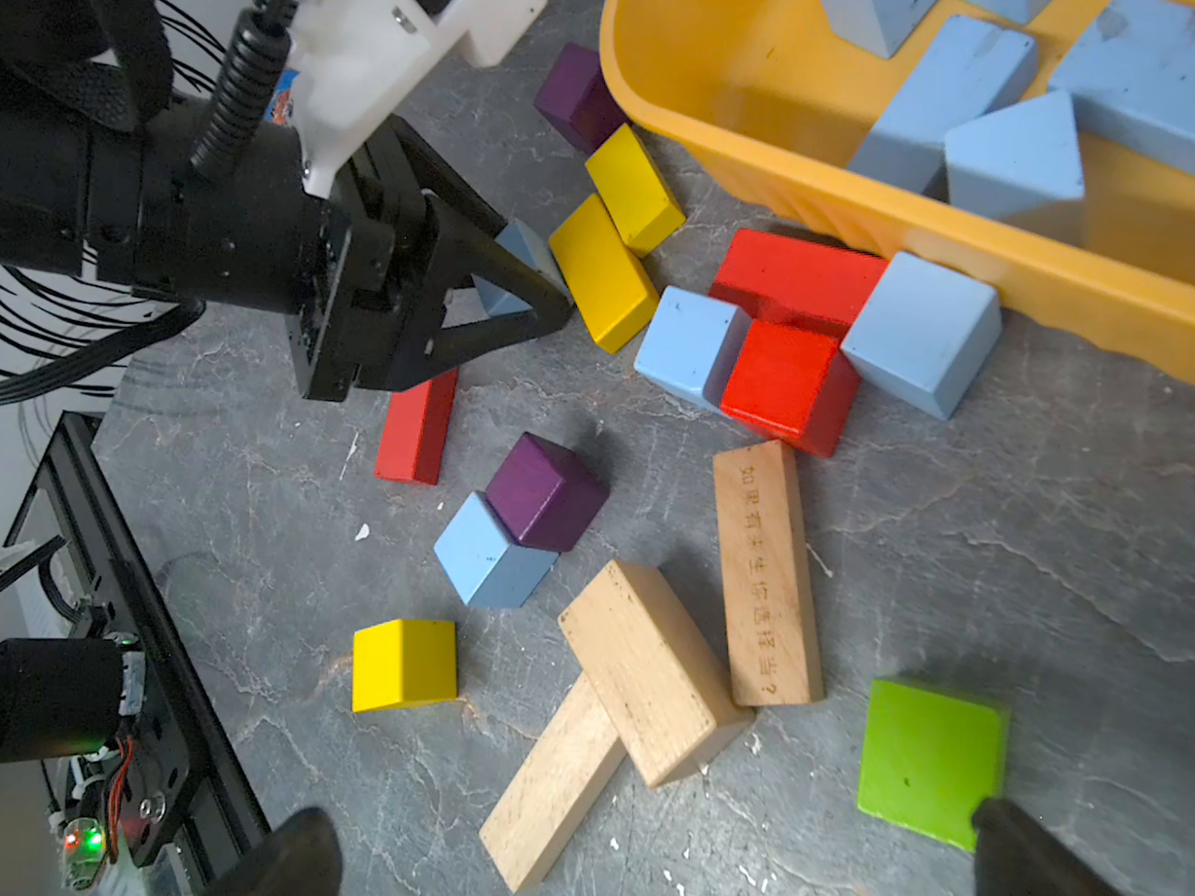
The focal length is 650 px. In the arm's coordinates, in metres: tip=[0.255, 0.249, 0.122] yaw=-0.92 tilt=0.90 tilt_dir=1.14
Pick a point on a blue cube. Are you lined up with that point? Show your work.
Blue cube: pixel (929, 326)
Spot straight below the gripper: (856, 758)
Error right in the picture ≈ 0.036 m
Error up in the picture ≈ 0.106 m
Picture right, in the arm's axes = (cos(yaw), sin(yaw)) = (cos(-0.92), sin(-0.92)) = (0.606, -0.796)
Picture up, in the arm's axes = (-sin(yaw), cos(yaw)) = (0.796, 0.606)
Move = error right * picture right + error up * picture up = 0.036 * (0.606, -0.796) + 0.106 * (0.796, 0.606) = (0.106, 0.036) m
New position = tip + move = (0.255, 0.249) + (0.106, 0.036) = (0.361, 0.285) m
Length of the move = sqrt(0.106^2 + 0.036^2) = 0.112 m
Lined up (within 0.02 m)? 0.112 >= 0.02, so no
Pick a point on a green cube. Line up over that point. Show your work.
Green cube: pixel (936, 735)
Spot straight below the gripper: (856, 758)
Error right in the picture ≈ 0.027 m
Error up in the picture ≈ 0.009 m
Picture right, in the arm's axes = (cos(yaw), sin(yaw)) = (cos(-0.92), sin(-0.92)) = (0.606, -0.796)
Picture up, in the arm's axes = (-sin(yaw), cos(yaw)) = (0.796, 0.606)
Move = error right * picture right + error up * picture up = 0.027 * (0.606, -0.796) + 0.009 * (0.796, 0.606) = (0.024, -0.016) m
New position = tip + move = (0.255, 0.249) + (0.024, -0.016) = (0.279, 0.233) m
Length of the move = sqrt(0.024^2 + (-0.016)^2) = 0.029 m
Lined up to begin with (within 0.02 m)? 0.029 >= 0.02, so no
